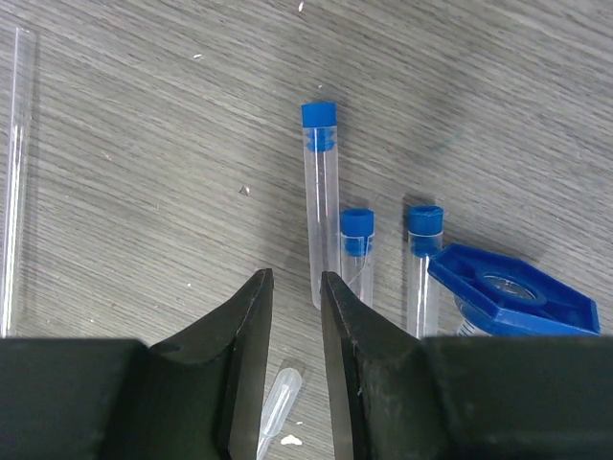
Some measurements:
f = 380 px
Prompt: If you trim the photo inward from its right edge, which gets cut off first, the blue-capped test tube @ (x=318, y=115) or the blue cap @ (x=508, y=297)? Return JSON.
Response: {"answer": "the blue cap"}

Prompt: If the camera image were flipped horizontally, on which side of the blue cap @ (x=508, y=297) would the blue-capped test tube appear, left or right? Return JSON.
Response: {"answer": "right"}

